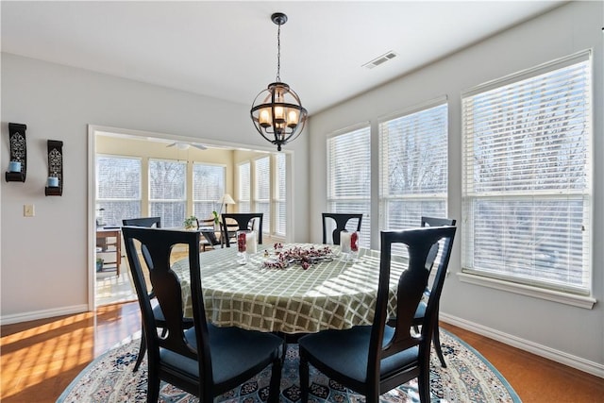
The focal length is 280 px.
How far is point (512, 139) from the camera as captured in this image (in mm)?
2441

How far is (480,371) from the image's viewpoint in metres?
2.01

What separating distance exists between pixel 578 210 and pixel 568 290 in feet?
1.96

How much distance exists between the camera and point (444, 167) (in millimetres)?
2986

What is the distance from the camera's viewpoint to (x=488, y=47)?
2617mm

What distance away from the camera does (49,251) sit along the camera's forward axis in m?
3.04

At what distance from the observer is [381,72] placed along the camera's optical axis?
10.8 feet

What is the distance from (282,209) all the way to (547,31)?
4549mm

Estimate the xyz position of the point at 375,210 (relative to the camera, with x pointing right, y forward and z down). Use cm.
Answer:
(98, 379, 13)

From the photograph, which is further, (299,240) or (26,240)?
(299,240)

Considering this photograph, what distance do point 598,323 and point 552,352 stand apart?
0.40 metres

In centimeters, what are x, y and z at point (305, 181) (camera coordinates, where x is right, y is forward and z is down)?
(6, 493, -34)

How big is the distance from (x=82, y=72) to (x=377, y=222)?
12.8 ft

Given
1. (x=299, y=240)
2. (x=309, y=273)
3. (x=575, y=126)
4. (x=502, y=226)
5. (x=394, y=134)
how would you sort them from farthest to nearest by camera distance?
(x=299, y=240) → (x=394, y=134) → (x=502, y=226) → (x=575, y=126) → (x=309, y=273)

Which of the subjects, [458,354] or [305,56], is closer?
[458,354]

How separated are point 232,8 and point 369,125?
2.24m

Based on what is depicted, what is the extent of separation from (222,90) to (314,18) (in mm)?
1858

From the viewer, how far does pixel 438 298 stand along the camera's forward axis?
1.44m

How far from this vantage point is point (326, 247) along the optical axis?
2410mm

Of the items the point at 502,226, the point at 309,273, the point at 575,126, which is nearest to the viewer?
the point at 309,273

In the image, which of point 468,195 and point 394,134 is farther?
point 394,134

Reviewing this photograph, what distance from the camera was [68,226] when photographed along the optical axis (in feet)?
10.3

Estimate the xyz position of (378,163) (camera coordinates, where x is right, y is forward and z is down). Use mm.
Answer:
(1005, 3719, -493)
